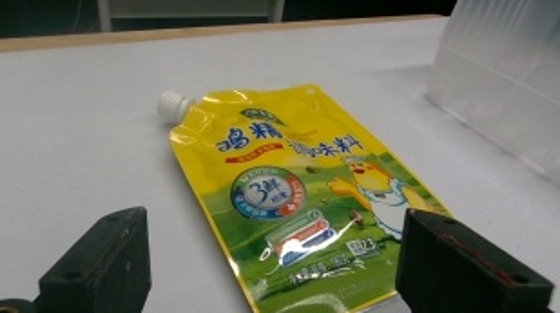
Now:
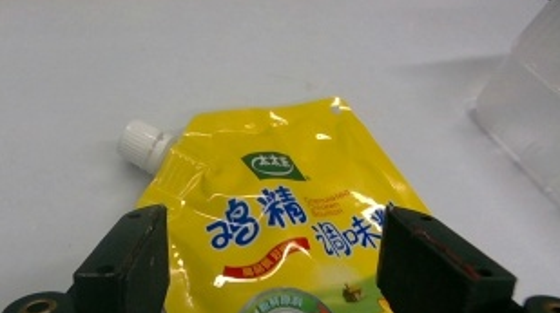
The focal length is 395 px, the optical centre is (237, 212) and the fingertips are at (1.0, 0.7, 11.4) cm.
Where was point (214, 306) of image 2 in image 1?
[220, 177]
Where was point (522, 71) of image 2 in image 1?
[450, 54]
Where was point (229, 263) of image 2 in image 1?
[229, 156]
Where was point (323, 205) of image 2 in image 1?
[298, 136]
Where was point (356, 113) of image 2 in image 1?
[326, 92]
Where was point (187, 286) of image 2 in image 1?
[202, 171]
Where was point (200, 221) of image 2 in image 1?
[211, 140]
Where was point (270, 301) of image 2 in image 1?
[256, 172]
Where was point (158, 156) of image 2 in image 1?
[183, 109]
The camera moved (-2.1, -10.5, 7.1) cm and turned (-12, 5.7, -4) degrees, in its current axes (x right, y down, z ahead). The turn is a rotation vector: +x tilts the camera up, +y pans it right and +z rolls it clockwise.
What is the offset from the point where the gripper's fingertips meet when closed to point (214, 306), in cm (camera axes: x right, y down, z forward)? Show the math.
Match in image 1: (220, 177)
Lens distortion: small
Corrected for the turn = (220, 177) rotated by (12, -5.7, 4) degrees = (184, 87)
Shift in y = 87 − 306 = -219 px
Pixels from centre = 87 − 212 = -125 px
Depth = (focal length × move down − pixels from centre × move ahead) ÷ shift = (395 × (-10.5) − (-125) × 7.1) ÷ (-219) = (-4147.5 − (-887.5)) ÷ (-219) = -3260 ÷ (-219) = 14.9 cm
Right of the camera = (x − centre x) × depth ÷ focal length = (214 − 237) × 14.9 ÷ 395 = -0.9 cm
Down from the camera = (y − centre y) × depth ÷ focal length = (306 − 212) × 14.9 ÷ 395 = 3.5 cm
From the fingertips = (right, down, depth) − fingertips = (-0.9, 3.5, 14.9) − (1.0, 0.7, 11.4) = (-1.9, 2.8, 3.5) cm
Is that point where the fingertips would close? no
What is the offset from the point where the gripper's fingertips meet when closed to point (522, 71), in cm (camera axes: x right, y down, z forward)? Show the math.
Match in image 1: (450, 54)
Lens distortion: small
Corrected for the turn = (450, 54) rotated by (12, -5.7, 4) degrees = (435, -25)
Shift in y = -25 − 71 = -96 px
Pixels from centre = -25 − 212 = -237 px
Depth = (focal length × move down − pixels from centre × move ahead) ÷ shift = (395 × (-10.5) − (-237) × 7.1) ÷ (-96) = (-4147.5 − (-1682.7)) ÷ (-96) = -2464.8 ÷ (-96) = 25.7 cm
Right of the camera ≈ 18.8 cm
Down from the camera ≈ -9.3 cm
From the fingertips = (right, down, depth) − fingertips = (18.8, -9.3, 25.7) − (1.0, 0.7, 11.4) = (17.8, -10.0, 14.3) cm
Is that point where the fingertips would close? no
